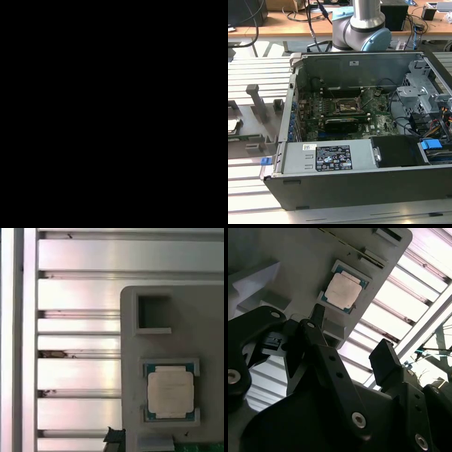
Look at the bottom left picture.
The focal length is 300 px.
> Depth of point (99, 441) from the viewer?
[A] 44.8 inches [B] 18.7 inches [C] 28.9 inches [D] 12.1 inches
[D] 12.1 inches
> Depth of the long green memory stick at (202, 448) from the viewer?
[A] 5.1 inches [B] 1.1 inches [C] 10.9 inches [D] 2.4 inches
[C] 10.9 inches
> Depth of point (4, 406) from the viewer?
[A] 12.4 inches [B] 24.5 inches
[A] 12.4 inches
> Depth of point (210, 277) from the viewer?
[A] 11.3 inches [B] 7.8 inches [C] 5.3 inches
[A] 11.3 inches
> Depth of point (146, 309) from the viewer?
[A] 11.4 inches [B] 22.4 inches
[A] 11.4 inches
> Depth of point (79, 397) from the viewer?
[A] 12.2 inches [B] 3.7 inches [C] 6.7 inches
[A] 12.2 inches
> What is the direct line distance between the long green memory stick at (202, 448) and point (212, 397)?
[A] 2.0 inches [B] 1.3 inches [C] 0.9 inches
[A] 2.0 inches
